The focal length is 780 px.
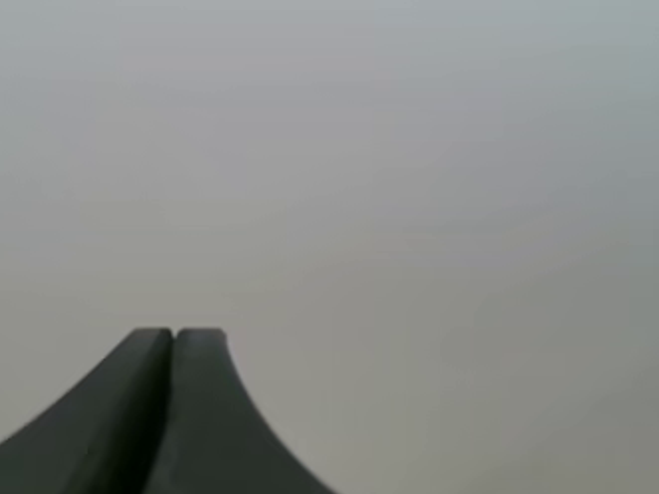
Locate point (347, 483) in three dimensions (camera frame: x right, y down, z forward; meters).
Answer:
(0.010, 0.147, 0.506)

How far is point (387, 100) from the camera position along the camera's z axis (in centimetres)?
45.7

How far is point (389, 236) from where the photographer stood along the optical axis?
0.473 meters

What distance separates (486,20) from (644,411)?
25.5cm

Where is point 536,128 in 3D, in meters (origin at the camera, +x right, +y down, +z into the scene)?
(0.121, -0.071, 0.464)

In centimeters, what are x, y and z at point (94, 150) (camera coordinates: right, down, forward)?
(-14.2, -5.8, 45.5)

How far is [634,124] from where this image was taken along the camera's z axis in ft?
1.527

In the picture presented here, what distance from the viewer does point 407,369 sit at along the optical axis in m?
0.491

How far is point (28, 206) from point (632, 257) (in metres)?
0.365

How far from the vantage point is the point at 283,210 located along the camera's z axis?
468 millimetres

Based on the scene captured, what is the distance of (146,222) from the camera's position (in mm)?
466

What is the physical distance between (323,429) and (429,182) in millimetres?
167

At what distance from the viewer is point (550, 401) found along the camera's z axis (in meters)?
0.497

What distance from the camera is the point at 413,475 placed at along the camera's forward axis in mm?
506

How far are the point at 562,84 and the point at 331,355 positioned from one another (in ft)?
0.698

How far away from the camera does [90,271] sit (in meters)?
0.472

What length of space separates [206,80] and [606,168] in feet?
0.794

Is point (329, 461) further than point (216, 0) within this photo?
Yes

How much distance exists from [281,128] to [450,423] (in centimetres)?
20.9
